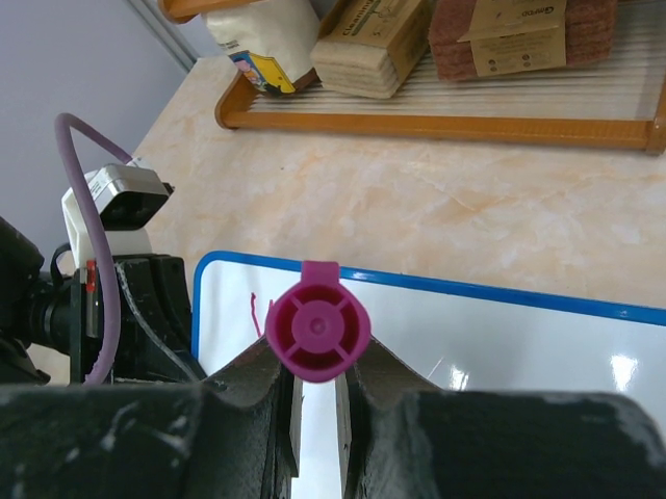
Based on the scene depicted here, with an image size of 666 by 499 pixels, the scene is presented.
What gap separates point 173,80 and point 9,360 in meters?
0.636

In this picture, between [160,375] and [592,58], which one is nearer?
[160,375]

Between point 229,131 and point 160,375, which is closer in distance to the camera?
point 160,375

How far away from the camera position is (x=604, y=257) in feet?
0.955

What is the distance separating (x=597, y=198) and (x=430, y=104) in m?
0.193

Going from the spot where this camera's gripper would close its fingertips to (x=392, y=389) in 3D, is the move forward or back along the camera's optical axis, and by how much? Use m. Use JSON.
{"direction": "back", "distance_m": 0.075}

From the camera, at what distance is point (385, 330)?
194 millimetres

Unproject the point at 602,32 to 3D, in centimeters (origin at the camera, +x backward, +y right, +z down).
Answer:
(-32.3, 21.6, -17.7)

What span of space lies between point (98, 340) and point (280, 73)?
14.51 inches

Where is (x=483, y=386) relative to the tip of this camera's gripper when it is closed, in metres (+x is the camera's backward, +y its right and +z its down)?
(-0.024, 0.068, 0.037)

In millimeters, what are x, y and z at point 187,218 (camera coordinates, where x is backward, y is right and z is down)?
(-523, -187, -44)

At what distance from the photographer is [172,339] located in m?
0.257

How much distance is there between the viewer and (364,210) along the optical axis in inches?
16.00

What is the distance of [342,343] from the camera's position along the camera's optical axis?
7.4 centimetres

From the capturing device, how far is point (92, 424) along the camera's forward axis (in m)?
0.032

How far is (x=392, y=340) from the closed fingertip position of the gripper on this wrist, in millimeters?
58

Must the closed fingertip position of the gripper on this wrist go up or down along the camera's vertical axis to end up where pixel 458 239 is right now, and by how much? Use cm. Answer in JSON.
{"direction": "up", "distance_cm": 3.2}

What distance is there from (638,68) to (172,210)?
53.1 centimetres

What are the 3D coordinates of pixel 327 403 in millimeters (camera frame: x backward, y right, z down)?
(-215, -3, 80)

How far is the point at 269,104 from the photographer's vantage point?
1.829 feet

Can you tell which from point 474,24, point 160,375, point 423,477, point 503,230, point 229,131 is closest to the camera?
point 423,477

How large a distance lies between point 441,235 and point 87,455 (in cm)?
34.6

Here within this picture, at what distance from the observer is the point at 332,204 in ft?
1.407

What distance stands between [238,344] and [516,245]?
22.6cm

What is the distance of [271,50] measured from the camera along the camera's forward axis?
0.467m

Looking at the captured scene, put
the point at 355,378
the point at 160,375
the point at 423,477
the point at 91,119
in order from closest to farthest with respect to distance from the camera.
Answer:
the point at 423,477, the point at 355,378, the point at 160,375, the point at 91,119

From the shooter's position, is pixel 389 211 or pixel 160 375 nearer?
pixel 160 375
